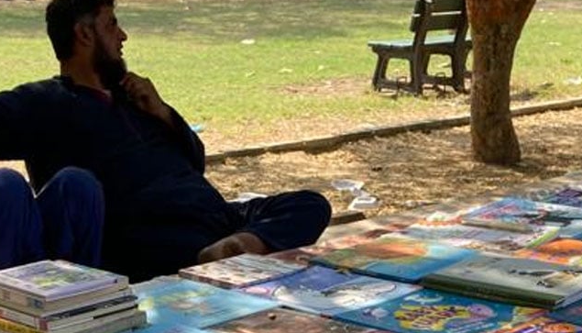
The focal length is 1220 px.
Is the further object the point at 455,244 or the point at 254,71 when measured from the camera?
the point at 254,71

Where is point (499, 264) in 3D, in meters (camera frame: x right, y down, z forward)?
(0.61, 0.29, 3.63)

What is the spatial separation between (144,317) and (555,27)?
686 inches

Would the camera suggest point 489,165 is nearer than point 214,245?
No

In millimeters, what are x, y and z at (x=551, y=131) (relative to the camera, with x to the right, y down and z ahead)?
(2069, -275, 9893)

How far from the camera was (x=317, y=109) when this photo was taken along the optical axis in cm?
1097

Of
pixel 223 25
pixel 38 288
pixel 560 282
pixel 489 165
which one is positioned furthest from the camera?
pixel 223 25

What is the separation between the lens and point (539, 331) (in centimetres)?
308

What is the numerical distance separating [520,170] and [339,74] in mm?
5281

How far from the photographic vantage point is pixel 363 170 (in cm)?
837

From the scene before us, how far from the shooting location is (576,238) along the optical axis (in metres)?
4.13

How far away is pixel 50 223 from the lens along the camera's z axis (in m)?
3.99

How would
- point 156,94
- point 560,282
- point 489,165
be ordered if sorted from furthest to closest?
point 489,165 > point 156,94 > point 560,282

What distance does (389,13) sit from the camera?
2382 centimetres

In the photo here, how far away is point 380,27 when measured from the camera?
2011 cm

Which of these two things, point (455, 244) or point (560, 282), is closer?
point (560, 282)

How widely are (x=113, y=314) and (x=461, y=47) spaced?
31.5 feet

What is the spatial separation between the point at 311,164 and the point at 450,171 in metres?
0.96

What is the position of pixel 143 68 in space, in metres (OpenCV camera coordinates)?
(-1.72, -1.15, 14.17)

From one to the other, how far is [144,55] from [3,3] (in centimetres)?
1231

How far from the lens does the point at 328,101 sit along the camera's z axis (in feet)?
37.8

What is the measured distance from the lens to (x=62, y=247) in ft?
13.0

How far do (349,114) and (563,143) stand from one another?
2115mm
